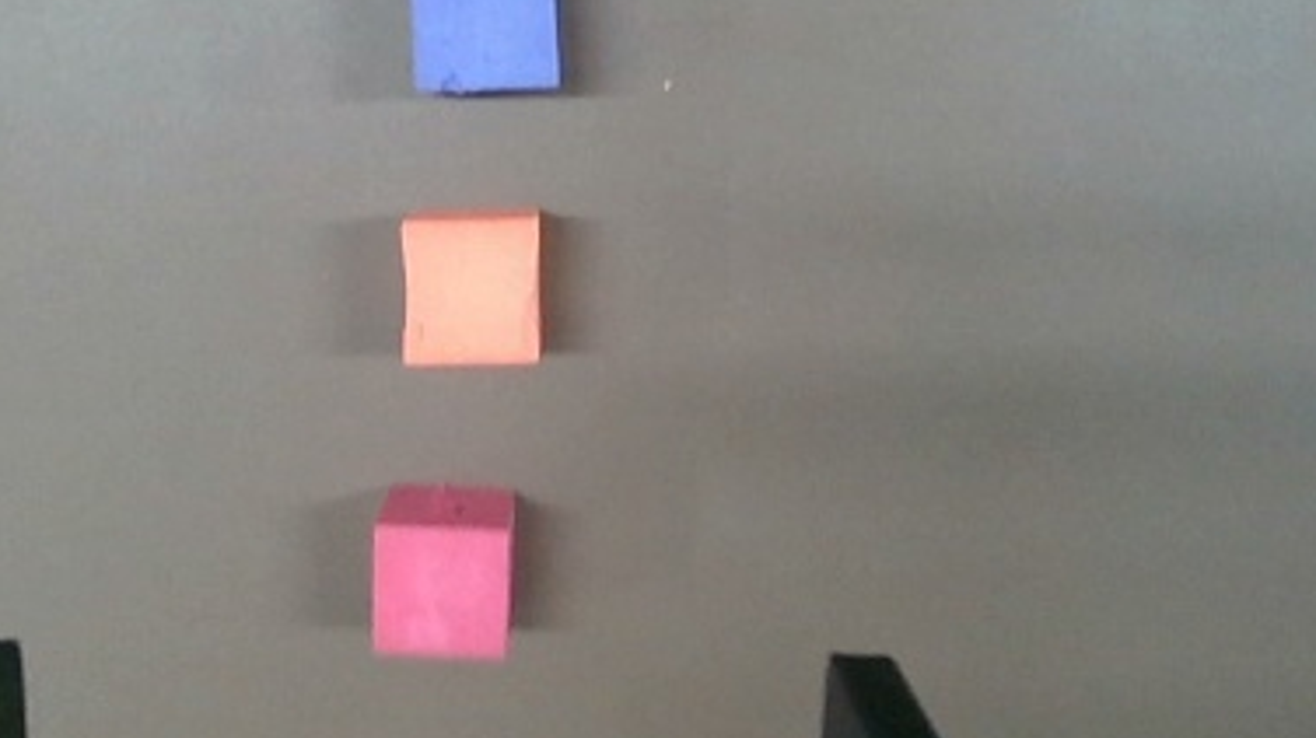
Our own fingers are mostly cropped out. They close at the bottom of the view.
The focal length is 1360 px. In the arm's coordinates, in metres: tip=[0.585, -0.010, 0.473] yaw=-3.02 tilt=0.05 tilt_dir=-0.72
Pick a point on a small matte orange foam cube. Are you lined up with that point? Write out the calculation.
Small matte orange foam cube: pixel (474, 264)
Going straight down, the gripper lands at: (520, 312)
Offset right in the picture ≈ -0.020 m
Offset up in the picture ≈ 0.021 m
Picture right, in the arm's axes = (cos(yaw), sin(yaw)) = (cos(-3.02), sin(-3.02)) = (-0.993, -0.121)
Picture up, in the arm's axes = (-sin(yaw), cos(yaw)) = (0.121, -0.993)
Move = offset right · picture right + offset up · picture up = -0.020 · (-0.993, -0.121) + 0.021 · (0.121, -0.993) = (0.022, -0.018) m
Goal = tip + move = (0.585, -0.010) + (0.022, -0.018) = (0.607, -0.028) m
Distance to move = √(0.022² + (-0.018)²) = 0.028 m
Lined up (within 0.02 m)? 0.028 ≥ 0.02, so no
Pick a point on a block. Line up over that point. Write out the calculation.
Block: pixel (442, 533)
Going straight down, the gripper lands at: (520, 312)
Offset right in the picture ≈ -0.036 m
Offset up in the picture ≈ -0.099 m
Picture right, in the arm's axes = (cos(yaw), sin(yaw)) = (cos(-3.02), sin(-3.02)) = (-0.993, -0.121)
Picture up, in the arm's axes = (-sin(yaw), cos(yaw)) = (0.121, -0.993)
Move = offset right · picture right + offset up · picture up = -0.036 · (-0.993, -0.121) + (-0.099) · (0.121, -0.993) = (0.024, 0.103) m
Goal = tip + move = (0.585, -0.010) + (0.024, 0.103) = (0.609, 0.093) m
Distance to move = √(0.024² + 0.103²) = 0.106 m
Lined up already (within 0.02 m)? 0.106 ≥ 0.02, so no
